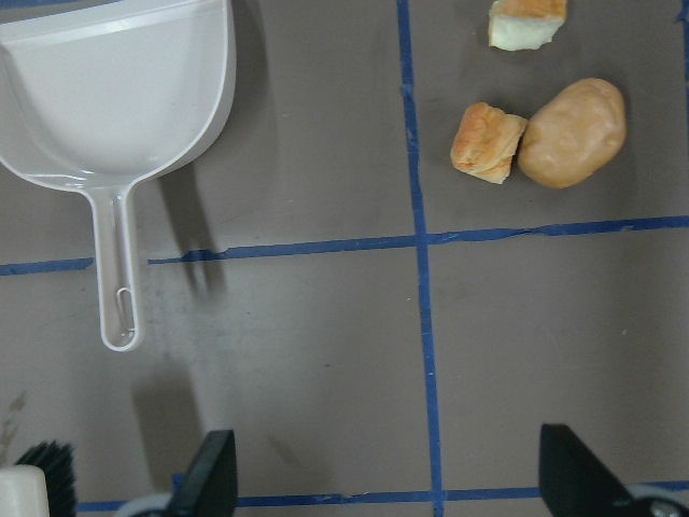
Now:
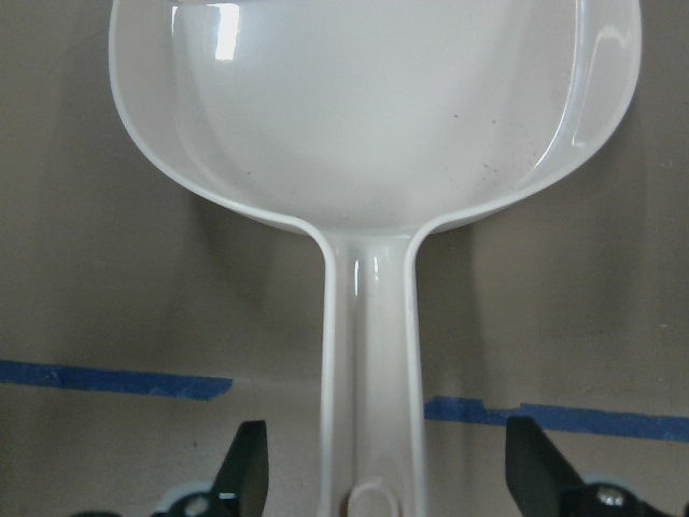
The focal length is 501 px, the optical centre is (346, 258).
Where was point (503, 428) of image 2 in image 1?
[221, 260]
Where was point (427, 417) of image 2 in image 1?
[185, 261]
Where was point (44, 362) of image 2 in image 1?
[2, 264]
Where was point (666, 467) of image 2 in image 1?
[295, 266]
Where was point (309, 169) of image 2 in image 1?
[104, 145]
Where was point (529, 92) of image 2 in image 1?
[210, 83]
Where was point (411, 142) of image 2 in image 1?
[154, 121]
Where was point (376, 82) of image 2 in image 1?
[129, 88]
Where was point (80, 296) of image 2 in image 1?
[9, 229]
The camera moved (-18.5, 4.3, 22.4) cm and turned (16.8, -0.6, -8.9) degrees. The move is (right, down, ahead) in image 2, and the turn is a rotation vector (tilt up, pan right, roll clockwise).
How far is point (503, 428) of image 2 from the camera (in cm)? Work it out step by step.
Match in image 1: (221, 260)
Lens distortion: small
Without the rotation = (221, 260) rotated by (-16.8, 0.6, 8.9) degrees = (211, 390)
Parallax in x = 211 - 503 = -292 px
Pixels from centre = 211 - 346 = -135 px
Depth = (focal length · move right - pixels from centre · move ahead) / parallax = (501 · (-18.5) - (-135) · 22.4) / (-292) = (-9268.5 - (-3024)) / (-292) = -6244.5 / (-292) = 21.4 cm
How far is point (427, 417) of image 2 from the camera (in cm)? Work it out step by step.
Match in image 1: (185, 261)
Lens distortion: small
Without the rotation = (185, 261) rotated by (-16.8, 0.6, 8.9) degrees = (175, 385)
Parallax in x = 175 - 427 = -252 px
Pixels from centre = 175 - 346 = -171 px
Depth = (focal length · move right - pixels from centre · move ahead) / parallax = (501 · (-18.5) - (-171) · 22.4) / (-252) = (-9268.5 - (-3830.4)) / (-252) = -5438.1 / (-252) = 21.6 cm
